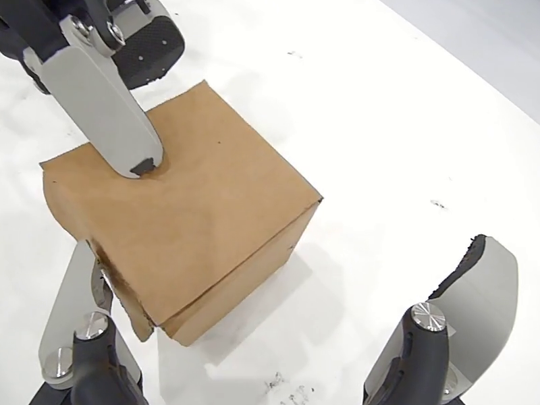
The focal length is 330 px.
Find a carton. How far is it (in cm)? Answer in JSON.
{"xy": [179, 212], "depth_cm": 12.5}
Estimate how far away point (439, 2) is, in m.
1.532
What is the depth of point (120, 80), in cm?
11.8
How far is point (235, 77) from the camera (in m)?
0.265
